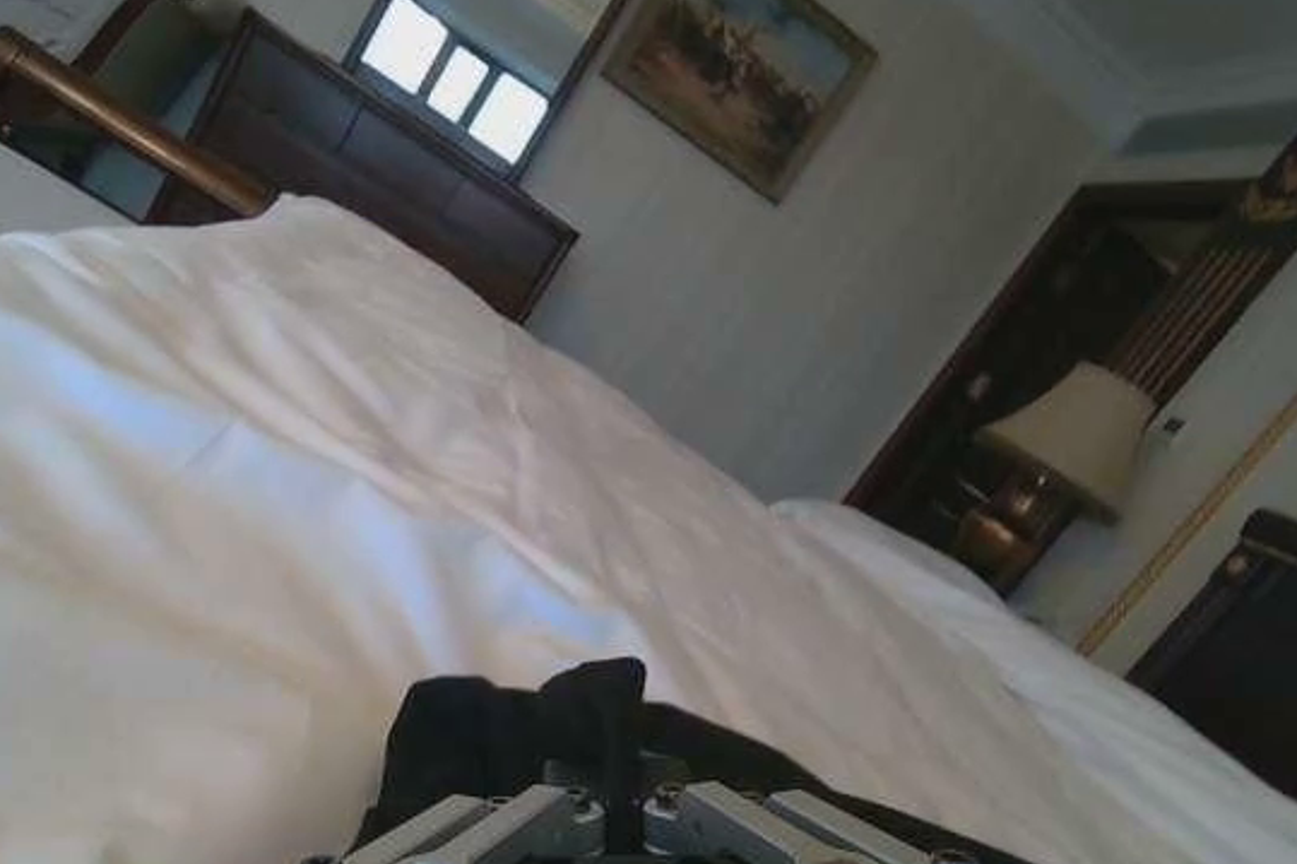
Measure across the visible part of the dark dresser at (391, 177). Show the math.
True size ~ 113.6 cm
Edges: (220, 75), (552, 274)
Size in the image = sqrt((552 - 220)**2 + (274 - 75)**2) = 387 px
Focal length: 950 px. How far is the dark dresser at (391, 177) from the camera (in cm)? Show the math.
Distance from the camera = focal length * true size / size in the image = 950 * 113.6 / 387 = 278.9 cm
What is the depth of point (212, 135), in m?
2.823
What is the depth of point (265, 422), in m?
0.391
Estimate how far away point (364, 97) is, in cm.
282.6
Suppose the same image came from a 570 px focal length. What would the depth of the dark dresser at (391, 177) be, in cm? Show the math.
Distance from the camera = focal length * true size / size in the image = 570 * 113.6 / 387 = 167.3 cm
